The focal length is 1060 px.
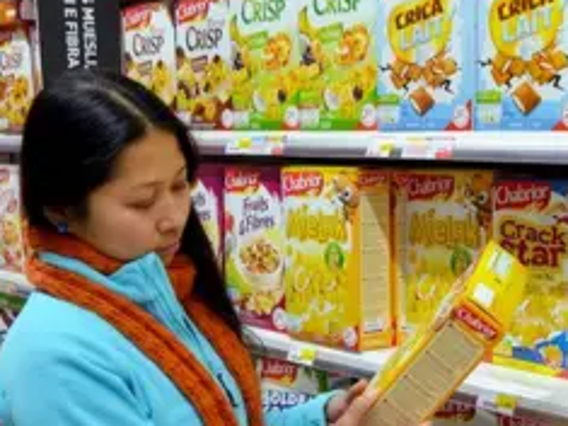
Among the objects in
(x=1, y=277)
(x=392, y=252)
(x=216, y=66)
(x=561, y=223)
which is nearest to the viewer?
(x=561, y=223)

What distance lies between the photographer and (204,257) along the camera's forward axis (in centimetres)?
198

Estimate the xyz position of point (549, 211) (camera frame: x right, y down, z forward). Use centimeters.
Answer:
(52, 0, 203)

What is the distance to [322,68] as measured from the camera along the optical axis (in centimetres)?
248

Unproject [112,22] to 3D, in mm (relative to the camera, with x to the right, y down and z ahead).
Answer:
(-440, -498, 2926)

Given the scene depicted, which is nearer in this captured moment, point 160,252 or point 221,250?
point 160,252

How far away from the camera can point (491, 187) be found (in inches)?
86.8

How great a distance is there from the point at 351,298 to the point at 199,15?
0.96 metres

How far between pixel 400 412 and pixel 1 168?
8.07 ft

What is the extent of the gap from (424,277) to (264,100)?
2.04 feet

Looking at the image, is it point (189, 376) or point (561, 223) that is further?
point (561, 223)

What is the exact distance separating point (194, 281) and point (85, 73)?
42 cm

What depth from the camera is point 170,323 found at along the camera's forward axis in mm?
1779

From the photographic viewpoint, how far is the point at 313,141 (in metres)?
2.43

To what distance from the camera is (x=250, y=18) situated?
8.79 feet

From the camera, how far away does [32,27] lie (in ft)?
11.8

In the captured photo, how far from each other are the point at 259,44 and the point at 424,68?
576 millimetres

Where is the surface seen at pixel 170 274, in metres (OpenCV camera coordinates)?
(-0.19, 0.11, 1.91)

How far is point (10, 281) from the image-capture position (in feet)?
11.8

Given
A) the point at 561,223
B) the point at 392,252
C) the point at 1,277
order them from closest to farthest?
1. the point at 561,223
2. the point at 392,252
3. the point at 1,277

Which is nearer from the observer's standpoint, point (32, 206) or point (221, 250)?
point (32, 206)

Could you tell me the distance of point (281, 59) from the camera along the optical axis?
2587 millimetres

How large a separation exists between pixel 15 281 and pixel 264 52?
138 cm
